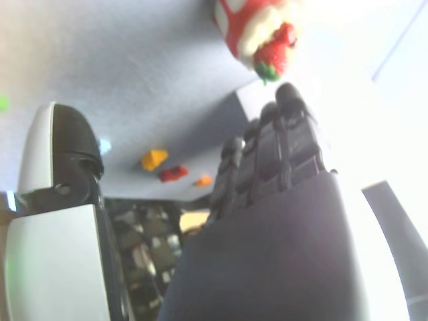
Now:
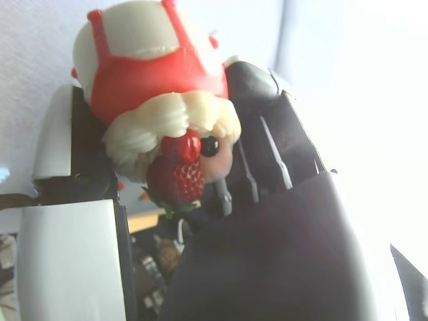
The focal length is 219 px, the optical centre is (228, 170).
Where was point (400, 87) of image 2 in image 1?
out of view
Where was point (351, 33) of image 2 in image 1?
out of view
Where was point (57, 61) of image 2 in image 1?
[194, 52]
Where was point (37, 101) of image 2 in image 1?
[160, 86]
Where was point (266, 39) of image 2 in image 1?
[377, 52]
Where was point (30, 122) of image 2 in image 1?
[146, 104]
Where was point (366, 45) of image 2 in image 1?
out of view
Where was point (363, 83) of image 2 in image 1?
out of view
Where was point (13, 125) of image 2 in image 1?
[132, 105]
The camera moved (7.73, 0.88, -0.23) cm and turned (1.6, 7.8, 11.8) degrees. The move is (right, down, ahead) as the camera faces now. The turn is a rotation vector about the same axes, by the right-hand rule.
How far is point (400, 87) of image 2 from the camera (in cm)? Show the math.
Match in image 1: out of view, so can't triangulate
Estimated depth ~ 30.6 cm
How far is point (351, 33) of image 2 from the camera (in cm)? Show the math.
Match in image 1: out of view, so can't triangulate
Estimated depth ~ 29.2 cm
